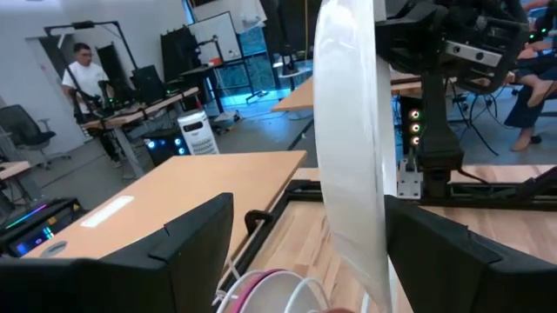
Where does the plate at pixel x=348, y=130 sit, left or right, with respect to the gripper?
Right.

